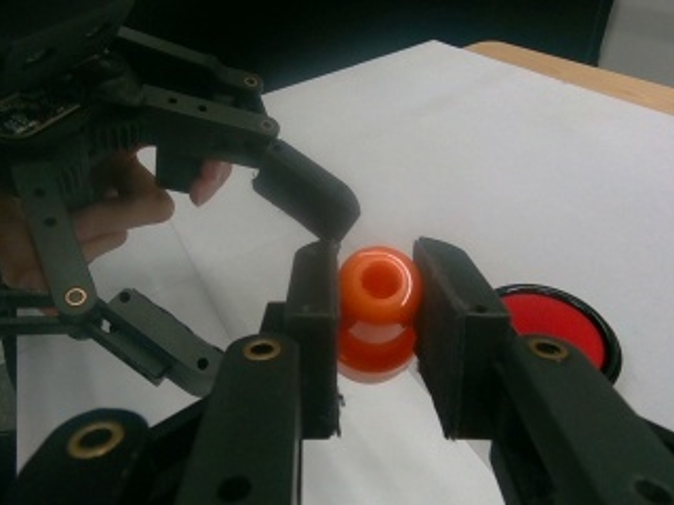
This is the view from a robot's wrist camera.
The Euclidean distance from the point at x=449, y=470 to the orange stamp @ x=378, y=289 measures 121 mm.
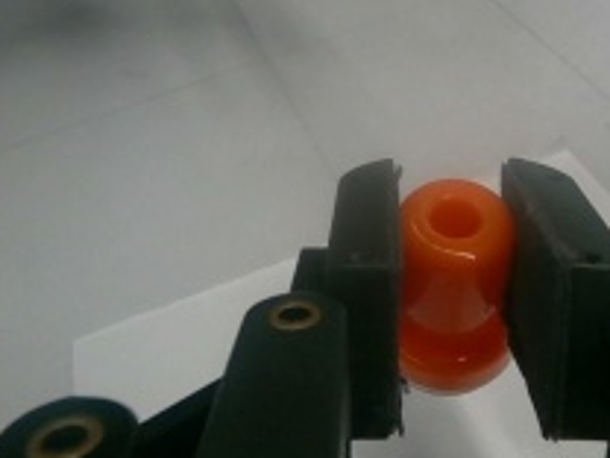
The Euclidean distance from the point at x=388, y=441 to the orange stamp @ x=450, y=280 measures 69 mm.
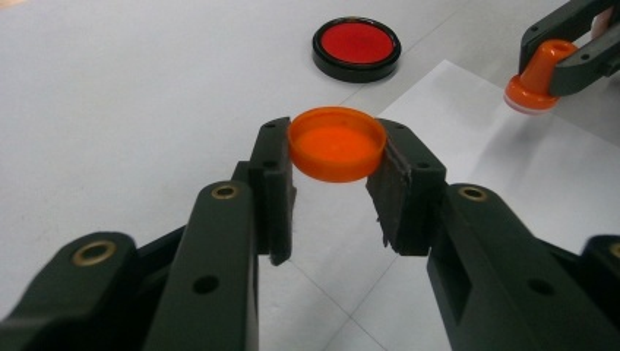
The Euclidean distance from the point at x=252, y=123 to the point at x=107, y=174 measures 92 mm.
